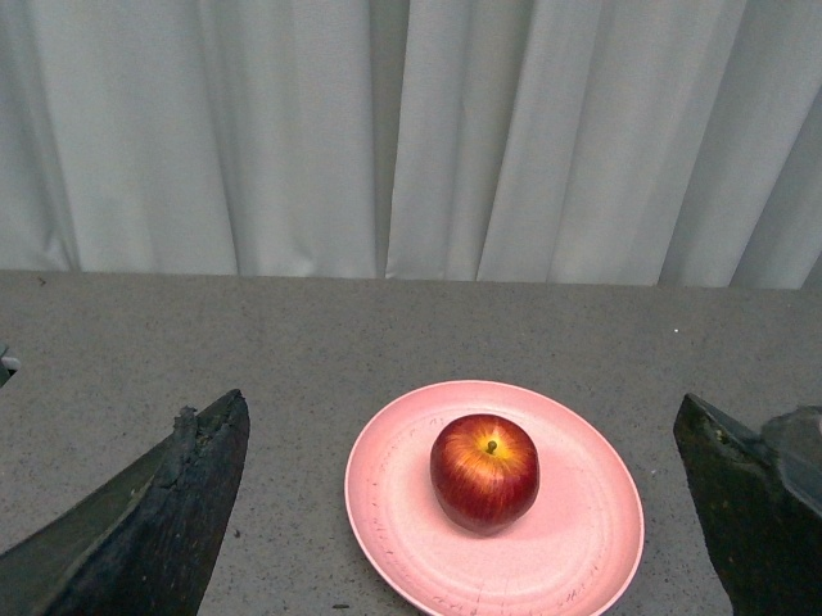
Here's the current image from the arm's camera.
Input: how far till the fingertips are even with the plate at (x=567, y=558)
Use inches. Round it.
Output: ~6 inches
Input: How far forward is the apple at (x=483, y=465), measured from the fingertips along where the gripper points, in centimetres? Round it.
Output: ~18 centimetres
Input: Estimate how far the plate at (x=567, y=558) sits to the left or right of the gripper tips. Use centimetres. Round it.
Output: 10 centimetres to the right
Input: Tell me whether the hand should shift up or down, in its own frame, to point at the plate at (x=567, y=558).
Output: down
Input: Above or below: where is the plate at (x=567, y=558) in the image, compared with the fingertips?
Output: below
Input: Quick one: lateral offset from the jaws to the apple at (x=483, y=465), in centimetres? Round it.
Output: 4 centimetres to the right
